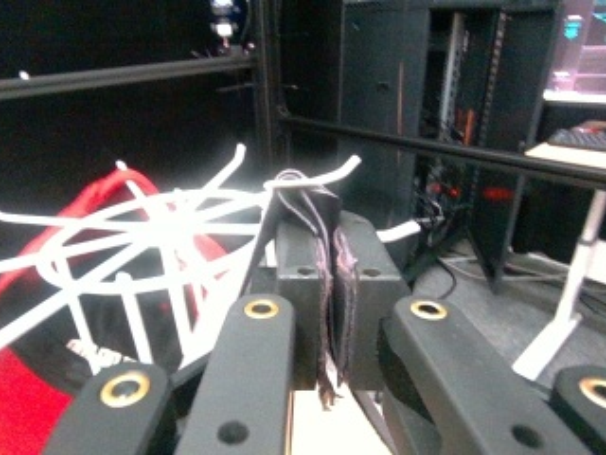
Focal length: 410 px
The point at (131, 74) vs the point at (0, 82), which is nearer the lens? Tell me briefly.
Looks like the point at (0, 82).
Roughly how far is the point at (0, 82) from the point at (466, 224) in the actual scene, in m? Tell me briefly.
Just about 1.97 m.
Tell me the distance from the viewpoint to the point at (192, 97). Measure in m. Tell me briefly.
Its depth is about 1.31 m.
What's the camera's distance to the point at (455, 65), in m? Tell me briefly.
Its depth is about 1.83 m.
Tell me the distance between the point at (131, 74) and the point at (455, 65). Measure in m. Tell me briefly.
The distance is about 1.38 m.
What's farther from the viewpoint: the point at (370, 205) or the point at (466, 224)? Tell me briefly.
The point at (466, 224) is further away.
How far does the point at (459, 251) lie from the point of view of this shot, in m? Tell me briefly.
Maybe 2.15 m.
